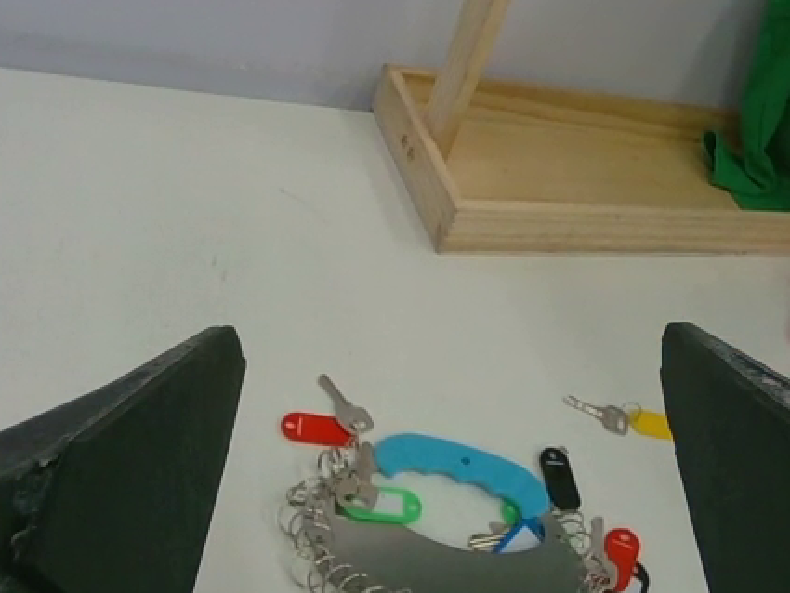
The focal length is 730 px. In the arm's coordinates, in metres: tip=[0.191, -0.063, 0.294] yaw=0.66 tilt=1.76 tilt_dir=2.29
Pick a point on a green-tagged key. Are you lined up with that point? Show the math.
Green-tagged key: pixel (400, 506)
Where the gripper would land if it went straight down: below the picture
Gap right in the picture ≈ 0.059 m
Gap up in the picture ≈ 0.136 m
Picture right, in the arm's axes = (cos(yaw), sin(yaw)) = (cos(0.66), sin(0.66)) = (0.790, 0.613)
Picture up, in the arm's axes = (-sin(yaw), cos(yaw)) = (-0.613, 0.790)
Move = gap right × picture right + gap up × picture up = 0.059 × (0.790, 0.613) + 0.136 × (-0.613, 0.790) = (-0.037, 0.144) m
Target = tip + move = (0.191, -0.063) + (-0.037, 0.144) = (0.154, 0.081) m
Distance to move = √((-0.037)² + 0.144²) = 0.149 m
Lined up (within 0.02 m)? 0.149 ≥ 0.02, so no
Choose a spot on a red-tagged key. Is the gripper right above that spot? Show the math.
Red-tagged key: pixel (302, 426)
Where the gripper would land if it went straight down: below the picture
Gap right in the picture ≈ -0.007 m
Gap up in the picture ≈ 0.180 m
Picture right, in the arm's axes = (cos(yaw), sin(yaw)) = (cos(0.66), sin(0.66)) = (0.790, 0.613)
Picture up, in the arm's axes = (-sin(yaw), cos(yaw)) = (-0.613, 0.790)
Move = gap right × picture right + gap up × picture up = -0.007 × (0.790, 0.613) + 0.180 × (-0.613, 0.790) = (-0.116, 0.138) m
Target = tip + move = (0.191, -0.063) + (-0.116, 0.138) = (0.075, 0.075) m
Distance to move = √((-0.116)² + 0.138²) = 0.180 m
Lined up (within 0.02 m)? 0.180 ≥ 0.02, so no
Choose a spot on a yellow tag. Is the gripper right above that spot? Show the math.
Yellow tag: pixel (647, 422)
Where the gripper would land if it went straight down: below the picture
Gap right in the picture ≈ 0.250 m
Gap up in the picture ≈ 0.242 m
Picture right, in the arm's axes = (cos(yaw), sin(yaw)) = (cos(0.66), sin(0.66)) = (0.790, 0.613)
Picture up, in the arm's axes = (-sin(yaw), cos(yaw)) = (-0.613, 0.790)
Move = gap right × picture right + gap up × picture up = 0.250 × (0.790, 0.613) + 0.242 × (-0.613, 0.790) = (0.049, 0.344) m
Target = tip + move = (0.191, -0.063) + (0.049, 0.344) = (0.240, 0.281) m
Distance to move = √(0.049² + 0.344²) = 0.347 m
Lined up (within 0.02 m)? 0.347 ≥ 0.02, so no
